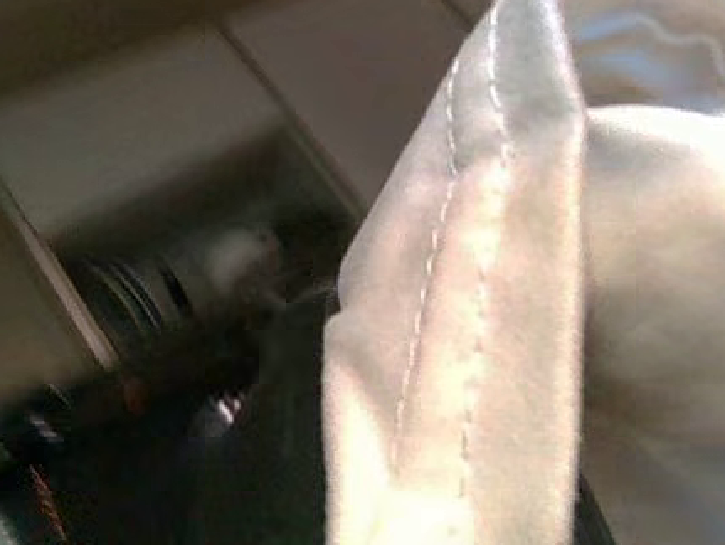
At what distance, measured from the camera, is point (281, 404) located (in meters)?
0.065

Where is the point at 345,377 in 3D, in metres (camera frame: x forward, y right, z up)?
(0.064, -0.002, -0.010)

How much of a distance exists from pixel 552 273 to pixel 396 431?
0.063 ft

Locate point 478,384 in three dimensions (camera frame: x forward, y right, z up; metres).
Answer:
(0.059, 0.010, -0.009)

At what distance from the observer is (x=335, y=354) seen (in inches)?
2.61

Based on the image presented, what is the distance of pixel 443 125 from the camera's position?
74 millimetres

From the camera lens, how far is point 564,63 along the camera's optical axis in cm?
6.8

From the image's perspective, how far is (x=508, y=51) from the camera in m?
0.073

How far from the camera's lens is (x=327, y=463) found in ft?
0.200

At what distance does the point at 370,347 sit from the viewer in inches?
2.53

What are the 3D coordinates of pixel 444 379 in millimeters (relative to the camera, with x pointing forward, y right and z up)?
(59, 7, -9)

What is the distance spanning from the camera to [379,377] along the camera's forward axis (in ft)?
0.204

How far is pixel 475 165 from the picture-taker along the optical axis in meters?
0.067
